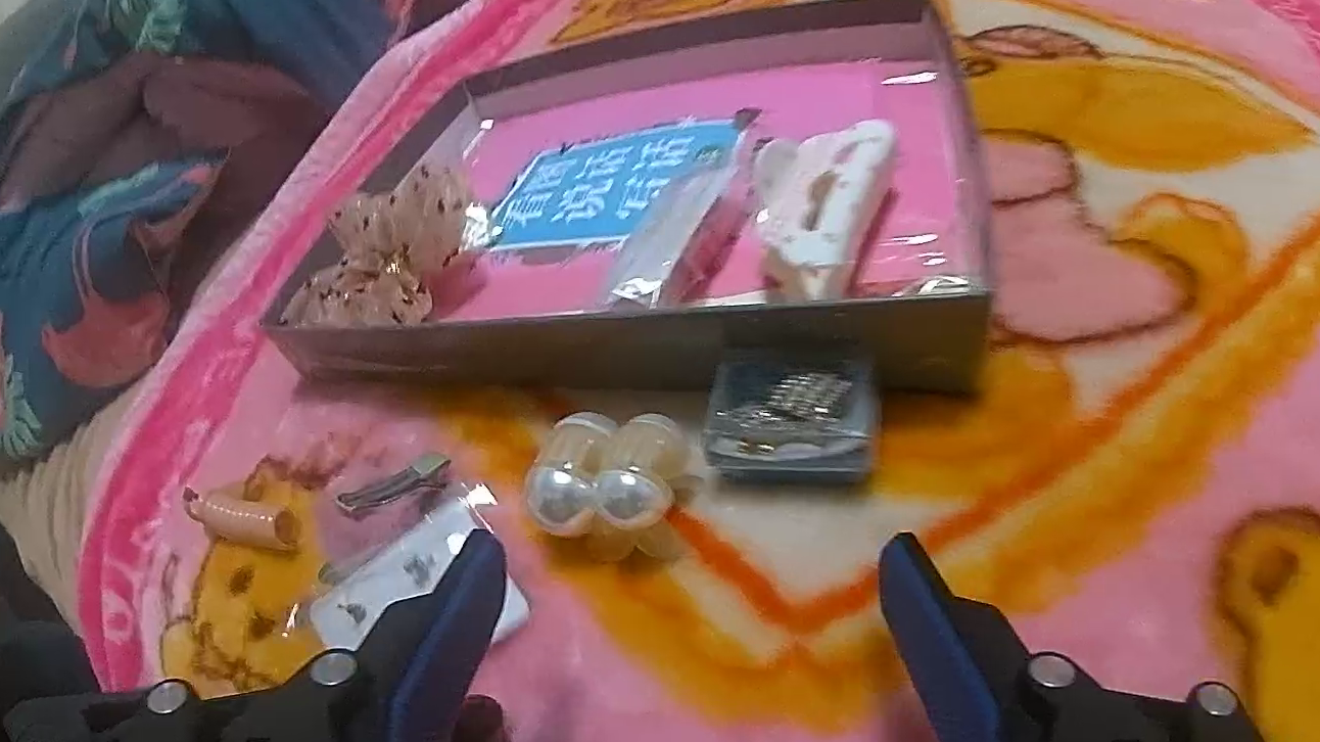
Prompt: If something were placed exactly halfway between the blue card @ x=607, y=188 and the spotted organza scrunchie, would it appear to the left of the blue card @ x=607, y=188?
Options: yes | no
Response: yes

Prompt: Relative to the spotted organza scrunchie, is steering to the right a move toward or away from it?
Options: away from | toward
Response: away from

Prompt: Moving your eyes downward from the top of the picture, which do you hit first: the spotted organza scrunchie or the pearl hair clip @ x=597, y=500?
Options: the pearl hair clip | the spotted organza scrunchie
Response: the spotted organza scrunchie

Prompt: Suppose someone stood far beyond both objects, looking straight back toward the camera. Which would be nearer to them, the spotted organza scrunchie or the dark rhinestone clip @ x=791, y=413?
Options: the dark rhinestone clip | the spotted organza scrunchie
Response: the spotted organza scrunchie

